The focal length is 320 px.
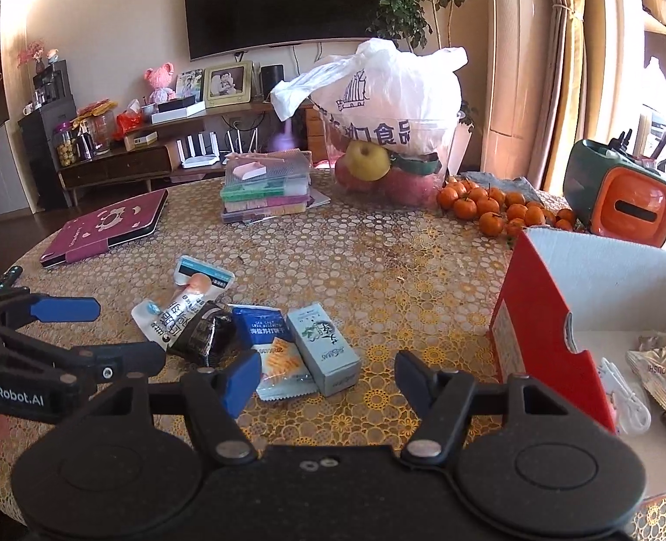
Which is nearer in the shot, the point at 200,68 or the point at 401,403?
the point at 401,403

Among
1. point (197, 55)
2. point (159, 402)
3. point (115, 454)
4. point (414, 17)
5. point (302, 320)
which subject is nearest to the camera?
point (115, 454)

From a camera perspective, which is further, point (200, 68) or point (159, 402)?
point (200, 68)

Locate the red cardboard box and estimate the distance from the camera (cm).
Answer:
(537, 331), 18.0 cm

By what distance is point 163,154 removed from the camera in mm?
1647

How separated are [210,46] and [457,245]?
1921mm

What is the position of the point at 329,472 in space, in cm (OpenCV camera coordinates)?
(-0.1, 3.5, 4.8)

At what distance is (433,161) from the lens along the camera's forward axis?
43.4 cm

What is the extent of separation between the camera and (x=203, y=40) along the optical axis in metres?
1.456

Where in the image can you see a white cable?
[624,396]

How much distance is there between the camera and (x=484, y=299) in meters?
0.315

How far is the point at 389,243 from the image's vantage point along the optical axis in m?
0.405

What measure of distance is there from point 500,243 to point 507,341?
0.215m

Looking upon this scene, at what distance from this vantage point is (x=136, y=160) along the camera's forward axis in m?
1.680

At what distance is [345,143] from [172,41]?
6.396 ft

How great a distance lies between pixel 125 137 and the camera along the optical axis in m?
1.599

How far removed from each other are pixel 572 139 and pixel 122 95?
8.965ft

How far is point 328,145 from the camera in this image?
49.7cm

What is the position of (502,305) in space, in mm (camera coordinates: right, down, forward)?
(144, 29, 247)
